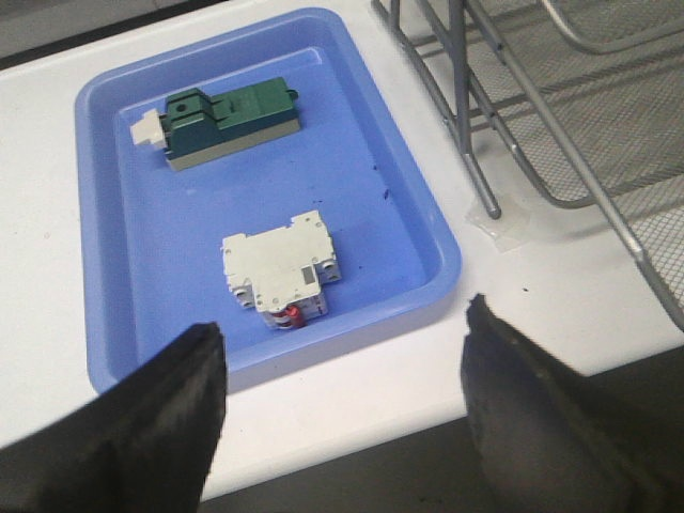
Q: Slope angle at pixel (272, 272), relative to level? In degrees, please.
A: 2 degrees
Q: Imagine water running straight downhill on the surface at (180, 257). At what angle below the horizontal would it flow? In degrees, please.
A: 1 degree
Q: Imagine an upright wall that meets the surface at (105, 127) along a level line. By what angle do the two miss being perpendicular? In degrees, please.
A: 64 degrees
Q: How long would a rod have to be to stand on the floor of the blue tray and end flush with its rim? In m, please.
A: 0.03 m
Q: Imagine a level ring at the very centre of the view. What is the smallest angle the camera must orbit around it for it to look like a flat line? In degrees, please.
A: 60 degrees
